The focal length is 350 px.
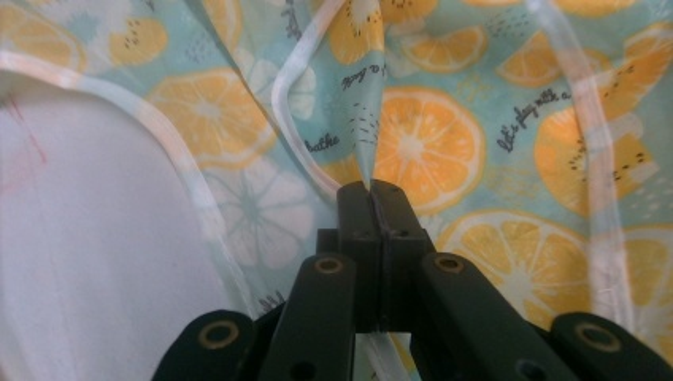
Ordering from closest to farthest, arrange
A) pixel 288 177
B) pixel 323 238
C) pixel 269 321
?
pixel 269 321 < pixel 323 238 < pixel 288 177

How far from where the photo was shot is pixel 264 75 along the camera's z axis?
13.0 cm

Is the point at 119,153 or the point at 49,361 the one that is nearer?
the point at 49,361

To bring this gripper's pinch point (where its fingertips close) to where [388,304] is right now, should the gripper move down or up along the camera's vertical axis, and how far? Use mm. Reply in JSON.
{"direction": "down", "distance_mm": 20}

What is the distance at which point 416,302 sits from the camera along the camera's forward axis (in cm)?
7.6

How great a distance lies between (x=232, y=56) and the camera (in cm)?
13.4

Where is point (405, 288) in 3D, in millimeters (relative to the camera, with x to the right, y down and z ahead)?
(16, 23, 79)

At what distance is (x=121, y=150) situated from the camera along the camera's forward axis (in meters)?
0.133

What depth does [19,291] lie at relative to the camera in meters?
0.115

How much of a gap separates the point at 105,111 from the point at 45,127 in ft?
0.079

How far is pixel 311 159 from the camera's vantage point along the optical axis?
11.6 cm

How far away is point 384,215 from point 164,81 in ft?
0.336

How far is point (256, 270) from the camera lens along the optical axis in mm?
114

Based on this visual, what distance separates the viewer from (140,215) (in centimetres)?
12.4

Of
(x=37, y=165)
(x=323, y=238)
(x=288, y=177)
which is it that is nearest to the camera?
(x=323, y=238)

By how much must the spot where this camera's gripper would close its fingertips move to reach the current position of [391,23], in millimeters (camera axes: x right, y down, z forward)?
(11, -68, 13)

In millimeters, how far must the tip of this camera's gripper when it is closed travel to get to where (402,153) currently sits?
25

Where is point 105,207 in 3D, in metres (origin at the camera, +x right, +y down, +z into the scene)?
(-0.084, 0.006, 0.125)

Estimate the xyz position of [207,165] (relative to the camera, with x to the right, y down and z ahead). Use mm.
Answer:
(-41, -8, 110)

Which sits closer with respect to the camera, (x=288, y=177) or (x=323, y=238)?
(x=323, y=238)

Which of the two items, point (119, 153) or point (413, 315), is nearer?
point (413, 315)

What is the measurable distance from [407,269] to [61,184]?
132 millimetres

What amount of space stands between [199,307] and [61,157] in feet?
0.274

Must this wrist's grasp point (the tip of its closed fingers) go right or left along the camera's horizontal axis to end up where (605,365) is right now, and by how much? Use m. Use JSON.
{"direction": "right", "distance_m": 0.031}

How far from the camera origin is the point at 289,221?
4.01 inches

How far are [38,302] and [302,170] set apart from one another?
98 millimetres
